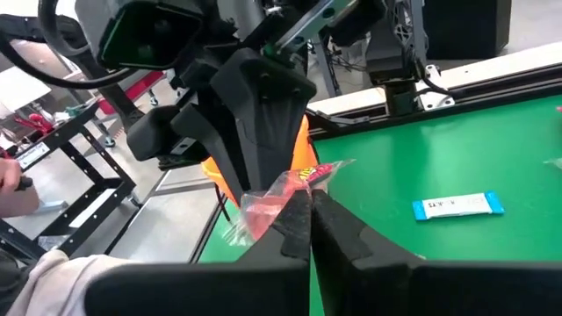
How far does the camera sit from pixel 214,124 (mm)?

170mm.

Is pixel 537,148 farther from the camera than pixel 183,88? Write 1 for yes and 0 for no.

1

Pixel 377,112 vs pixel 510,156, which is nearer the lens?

Pixel 510,156.

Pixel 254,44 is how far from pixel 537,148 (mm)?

443mm.

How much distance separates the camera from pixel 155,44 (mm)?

157mm.

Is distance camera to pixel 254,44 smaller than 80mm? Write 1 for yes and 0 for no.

0

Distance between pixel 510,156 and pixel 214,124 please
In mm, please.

431mm.

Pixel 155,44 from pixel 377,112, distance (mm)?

519mm.

